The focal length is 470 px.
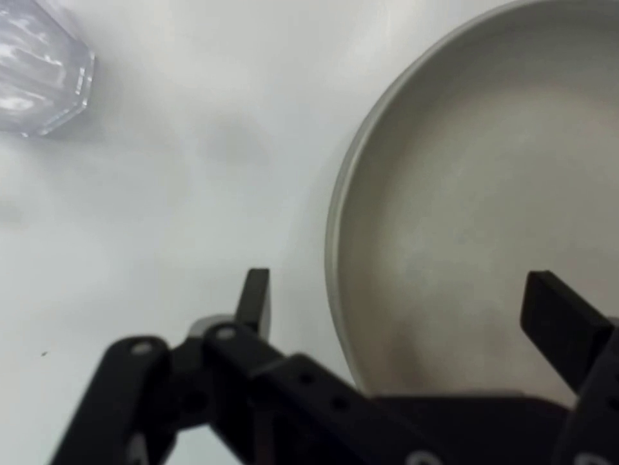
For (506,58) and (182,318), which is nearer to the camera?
(506,58)

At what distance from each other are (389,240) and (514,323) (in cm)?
7.7

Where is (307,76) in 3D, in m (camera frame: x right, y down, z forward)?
(-0.001, -0.079, 0.241)

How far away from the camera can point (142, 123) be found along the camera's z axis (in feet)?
0.778

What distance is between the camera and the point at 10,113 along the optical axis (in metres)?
0.179

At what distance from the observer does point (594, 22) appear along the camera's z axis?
211 millimetres

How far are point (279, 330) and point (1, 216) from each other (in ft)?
0.493

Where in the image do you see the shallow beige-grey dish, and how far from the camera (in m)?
(515, 194), 0.236 m

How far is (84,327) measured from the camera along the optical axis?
9.53 inches

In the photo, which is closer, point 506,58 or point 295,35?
point 506,58

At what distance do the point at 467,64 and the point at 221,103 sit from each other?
4.68 inches

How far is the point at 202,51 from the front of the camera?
237 millimetres

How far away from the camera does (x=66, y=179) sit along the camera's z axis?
23.6 centimetres

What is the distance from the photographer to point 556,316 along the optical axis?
13.9 cm

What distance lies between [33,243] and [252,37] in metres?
0.150

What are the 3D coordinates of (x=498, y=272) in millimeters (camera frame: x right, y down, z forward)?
(95, 20, 237)

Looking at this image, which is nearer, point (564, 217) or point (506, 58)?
point (506, 58)

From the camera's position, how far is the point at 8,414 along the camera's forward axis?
0.243 metres
